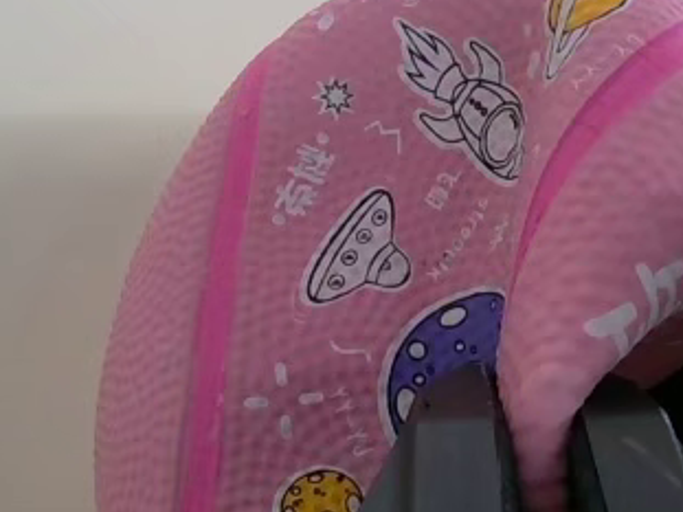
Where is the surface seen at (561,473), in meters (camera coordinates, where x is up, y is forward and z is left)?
(-0.019, 0.073, -0.019)

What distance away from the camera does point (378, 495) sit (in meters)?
0.069

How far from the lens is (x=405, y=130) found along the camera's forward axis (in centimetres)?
12.0

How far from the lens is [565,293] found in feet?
0.261

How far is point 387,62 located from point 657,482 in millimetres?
76

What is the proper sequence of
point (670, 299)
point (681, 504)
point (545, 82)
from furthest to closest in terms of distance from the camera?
point (545, 82)
point (670, 299)
point (681, 504)

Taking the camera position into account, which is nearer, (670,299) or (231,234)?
(670,299)

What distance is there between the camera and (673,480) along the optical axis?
65mm

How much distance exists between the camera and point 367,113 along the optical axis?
0.123m

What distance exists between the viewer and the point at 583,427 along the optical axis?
0.236 ft

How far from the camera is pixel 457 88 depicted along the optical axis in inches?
4.65

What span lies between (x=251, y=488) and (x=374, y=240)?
0.117ft

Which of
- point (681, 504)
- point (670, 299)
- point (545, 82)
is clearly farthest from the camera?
point (545, 82)

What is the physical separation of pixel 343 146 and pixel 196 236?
0.025 metres

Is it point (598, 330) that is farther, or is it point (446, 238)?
point (446, 238)

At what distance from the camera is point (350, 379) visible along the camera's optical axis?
111 millimetres

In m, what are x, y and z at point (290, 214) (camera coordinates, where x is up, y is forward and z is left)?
(0.006, 0.122, 0.007)

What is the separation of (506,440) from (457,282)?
0.038m

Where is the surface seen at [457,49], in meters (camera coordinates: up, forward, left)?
(0.028, 0.120, -0.016)

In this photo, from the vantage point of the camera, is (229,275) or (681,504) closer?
(681,504)

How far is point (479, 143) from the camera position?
4.47 inches

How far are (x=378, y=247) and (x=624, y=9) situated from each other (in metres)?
0.043
